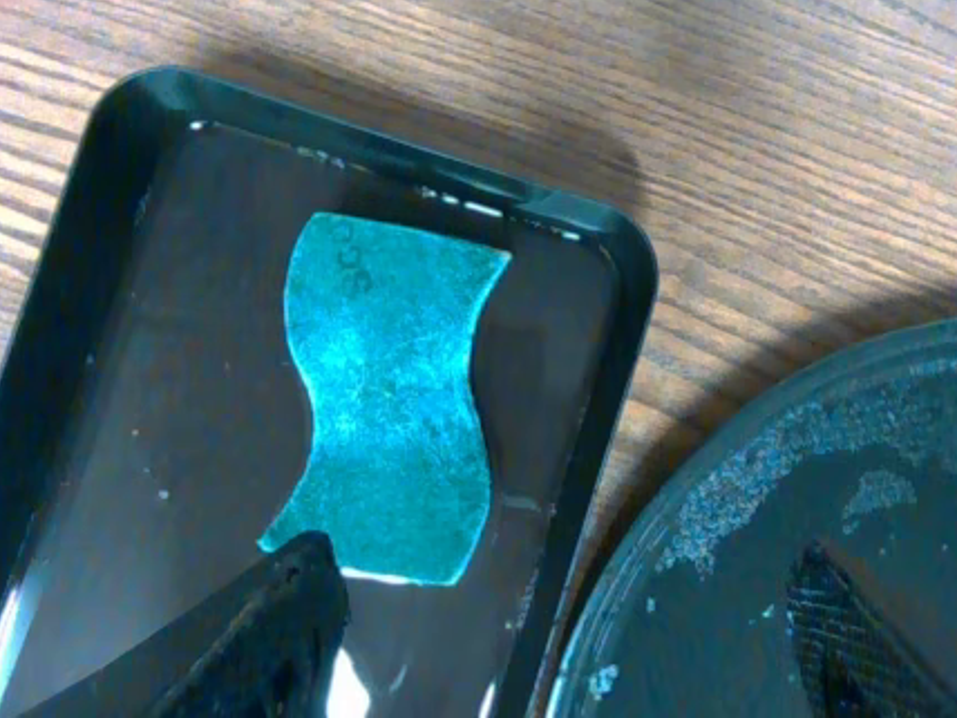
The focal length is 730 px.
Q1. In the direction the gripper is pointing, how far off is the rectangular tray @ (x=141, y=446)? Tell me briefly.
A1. 0.139 m from the fingertips.

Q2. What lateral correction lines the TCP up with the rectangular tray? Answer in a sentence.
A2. It's 0.151 m left.

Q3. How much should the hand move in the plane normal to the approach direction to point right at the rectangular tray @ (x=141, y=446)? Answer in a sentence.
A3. The gripper should go 0.151 m left and 0.082 m down.

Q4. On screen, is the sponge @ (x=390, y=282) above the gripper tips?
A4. Yes.

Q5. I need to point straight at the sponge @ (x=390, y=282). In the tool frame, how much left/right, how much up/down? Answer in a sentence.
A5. The in-plane displacement from the gripper axis to the sponge @ (x=390, y=282) amounts to 0.058 m left and 0.023 m down.

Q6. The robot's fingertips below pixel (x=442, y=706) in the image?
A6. No.

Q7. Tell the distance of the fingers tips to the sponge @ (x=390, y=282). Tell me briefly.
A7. Approximately 0.162 m.

